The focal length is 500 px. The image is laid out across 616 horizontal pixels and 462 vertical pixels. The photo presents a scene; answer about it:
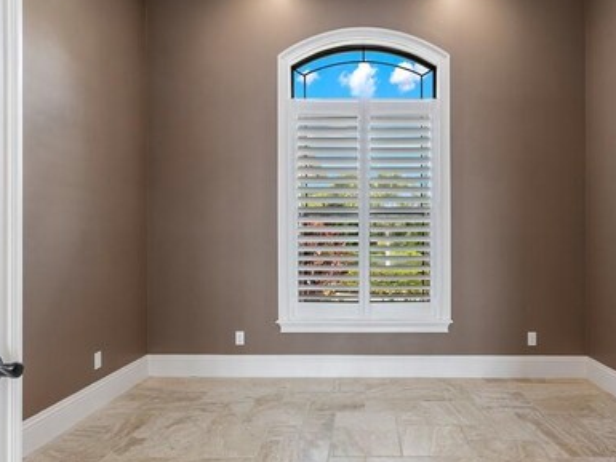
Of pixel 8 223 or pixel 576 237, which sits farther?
pixel 576 237

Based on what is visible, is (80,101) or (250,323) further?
(250,323)

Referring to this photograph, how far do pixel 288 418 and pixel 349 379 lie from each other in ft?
3.38

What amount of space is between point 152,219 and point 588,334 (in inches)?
159

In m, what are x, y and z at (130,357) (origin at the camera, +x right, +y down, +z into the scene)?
(-1.46, 1.06, 4.37)

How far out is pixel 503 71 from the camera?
4.40 metres

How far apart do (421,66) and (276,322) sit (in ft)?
8.85

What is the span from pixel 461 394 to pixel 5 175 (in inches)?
141

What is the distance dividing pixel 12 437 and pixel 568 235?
4.33 m

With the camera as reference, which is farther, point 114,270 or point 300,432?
point 114,270

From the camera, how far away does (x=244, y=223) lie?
4628 millimetres

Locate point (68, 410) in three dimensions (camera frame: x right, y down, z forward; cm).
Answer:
(-154, 118, 345)

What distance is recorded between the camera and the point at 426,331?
4.39 meters

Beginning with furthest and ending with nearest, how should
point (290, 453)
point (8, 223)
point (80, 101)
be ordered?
point (80, 101) → point (290, 453) → point (8, 223)

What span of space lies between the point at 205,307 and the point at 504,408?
2.68m

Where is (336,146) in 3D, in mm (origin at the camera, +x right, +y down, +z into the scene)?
(277, -756, 4530)

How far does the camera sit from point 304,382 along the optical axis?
4336mm

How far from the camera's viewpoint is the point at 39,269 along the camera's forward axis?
3215 mm

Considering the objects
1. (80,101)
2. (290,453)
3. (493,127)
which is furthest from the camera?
(493,127)

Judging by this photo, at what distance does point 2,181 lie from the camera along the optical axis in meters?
1.20

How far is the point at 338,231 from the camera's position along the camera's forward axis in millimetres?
4496

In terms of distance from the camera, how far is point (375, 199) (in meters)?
4.48

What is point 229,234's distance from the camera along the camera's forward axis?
4.64 metres
